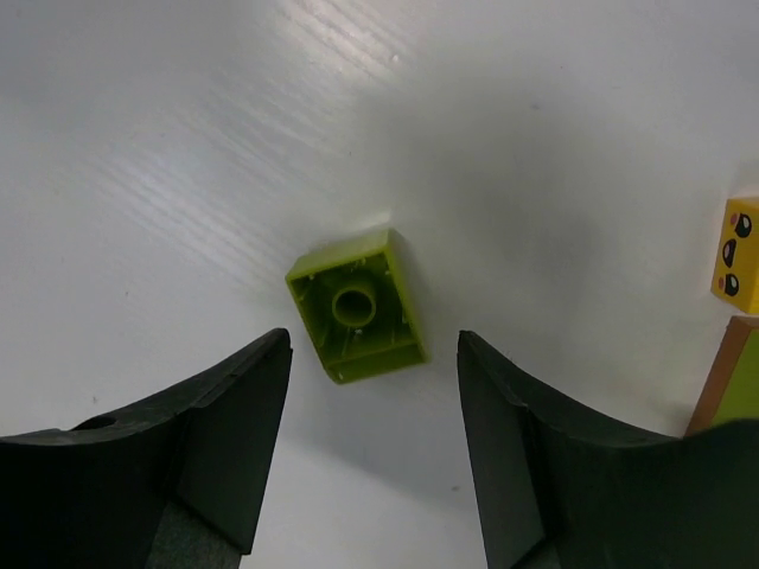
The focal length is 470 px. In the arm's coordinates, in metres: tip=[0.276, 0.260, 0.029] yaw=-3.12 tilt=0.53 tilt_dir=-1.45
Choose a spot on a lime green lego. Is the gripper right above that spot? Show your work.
Lime green lego: pixel (349, 289)
Spot straight below the gripper: (371, 340)
Error right in the image ≈ -0.006 m
Error up in the image ≈ 0.020 m
Image right, in the arm's axes = (cos(yaw), sin(yaw)) = (cos(-3.12), sin(-3.12)) = (-1.000, -0.022)
Image up, in the arm's axes = (-sin(yaw), cos(yaw)) = (0.022, -1.000)
Move = error right × image right + error up × image up = -0.006 × (-1.000, -0.022) + 0.020 × (0.022, -1.000) = (0.006, -0.020) m
New position = tip + move = (0.276, 0.260) + (0.006, -0.020) = (0.282, 0.240) m
Distance to move = √(0.006² + (-0.020)²) = 0.021 m
Lined up (within 0.02 m)? 0.021 ≥ 0.02, so no
